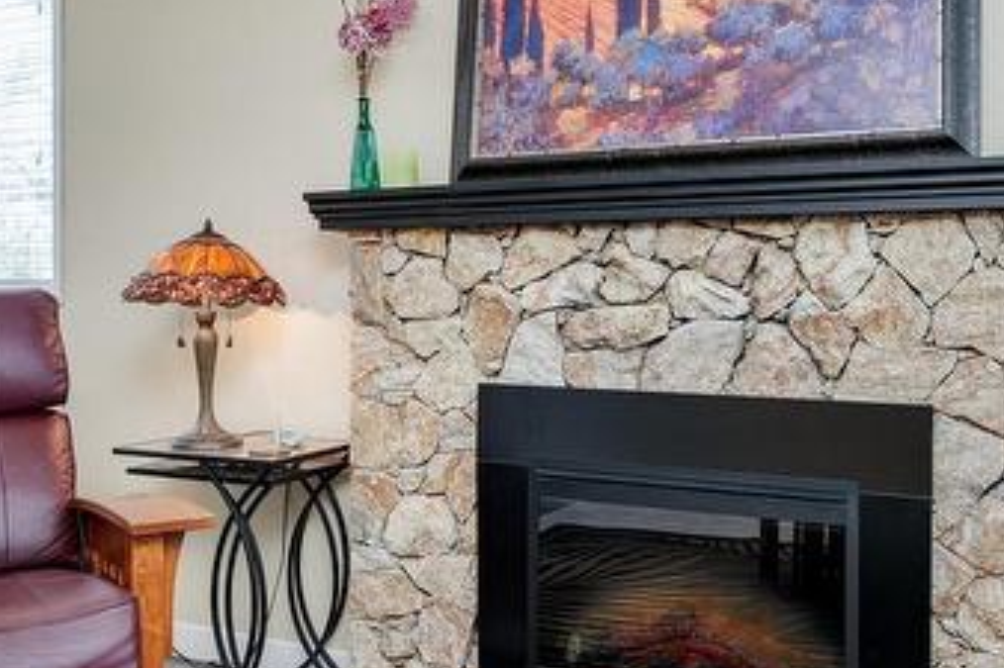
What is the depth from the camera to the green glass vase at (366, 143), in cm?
308.4
